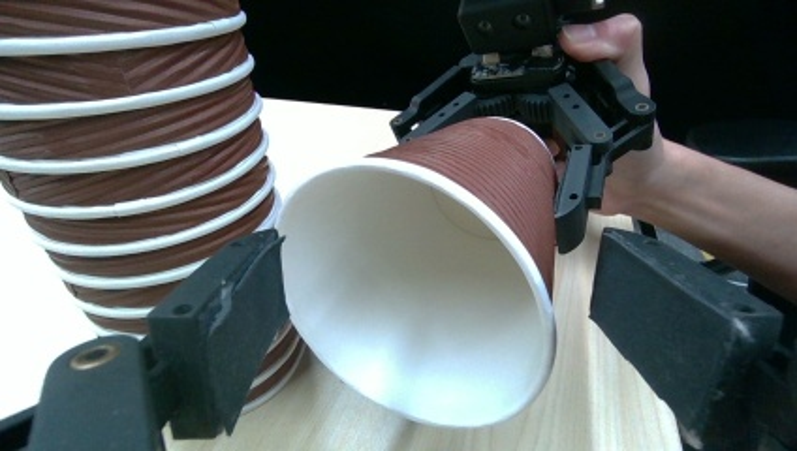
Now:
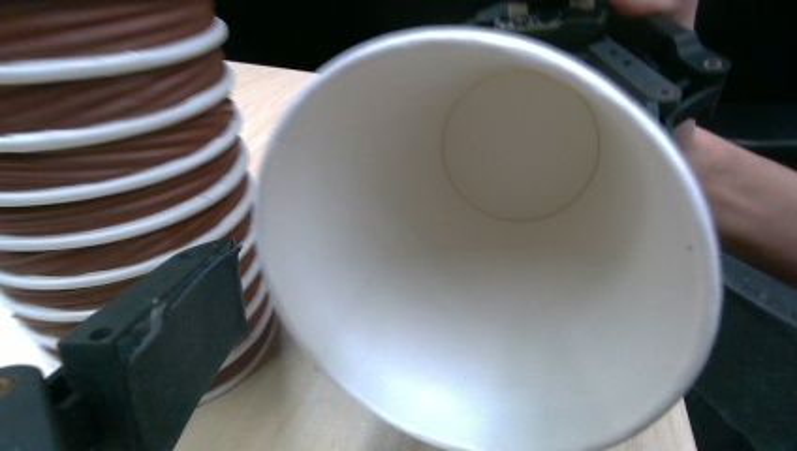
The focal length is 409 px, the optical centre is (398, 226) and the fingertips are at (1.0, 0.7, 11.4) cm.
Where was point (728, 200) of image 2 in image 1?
[704, 207]
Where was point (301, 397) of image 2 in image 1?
[330, 405]
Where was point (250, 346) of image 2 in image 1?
[284, 363]
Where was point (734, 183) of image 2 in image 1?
[708, 192]
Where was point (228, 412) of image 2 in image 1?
[268, 419]
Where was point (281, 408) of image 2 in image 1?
[313, 415]
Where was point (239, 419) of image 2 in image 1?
[278, 425]
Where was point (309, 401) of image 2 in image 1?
[336, 408]
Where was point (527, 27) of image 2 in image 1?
[496, 75]
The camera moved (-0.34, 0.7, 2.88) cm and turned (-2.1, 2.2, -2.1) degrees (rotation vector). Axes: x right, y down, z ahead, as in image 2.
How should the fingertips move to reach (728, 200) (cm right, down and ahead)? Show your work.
In image 1: (704, 207)
Lens distortion: small
Without the rotation = (704, 207) rotated by (2.1, -2.2, 2.1) degrees = (681, 203)
Parallax in x = 681 - 728 = -47 px
Pixels from centre = 681 - 398 = 283 px
Depth = (focal length × move right - pixels from centre × move ahead) / parallax = (409 × (-0.34) - 283 × 2.88) / (-47) = (-139.06 - 815.04) / (-47) = -954.1 / (-47) = 20.3 cm
Right of the camera = (x - centre x) × depth / focal length = (728 - 398) × 20.3 / 409 = 16.4 cm
Down from the camera = (y - centre y) × depth / focal length = (200 - 226) × 20.3 / 409 = -1.3 cm
From the fingertips = (right, down, depth) - fingertips = (16.4, -1.3, 20.3) - (1.0, 0.7, 11.4) = (15.4, -2.0, 8.9) cm
Is that point where the fingertips would close? no
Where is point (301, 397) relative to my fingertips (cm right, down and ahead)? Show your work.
In image 1: (330, 405)
Lens distortion: small
Without the rotation = (330, 405) rotated by (2.1, -2.2, 2.1) degrees = (309, 386)
Parallax in y = 386 - 397 = -11 px
Pixels from centre = 386 - 226 = 160 px
Depth = (focal length × move down - pixels from centre × move ahead) / parallax = (409 × 0.7 - 160 × 2.88) / (-11) = (286.3 - 460.8) / (-11) = -174.5 / (-11) = 15.9 cm
Right of the camera = (x - centre x) × depth / focal length = (301 - 398) × 15.9 / 409 = -3.8 cm
Down from the camera = (y - centre y) × depth / focal length = (397 - 226) × 15.9 / 409 = 6.6 cm
From the fingertips = (right, down, depth) - fingertips = (-3.8, 6.6, 15.9) - (1.0, 0.7, 11.4) = (-4.8, 5.9, 4.5) cm
Is that point where the fingertips would close? no
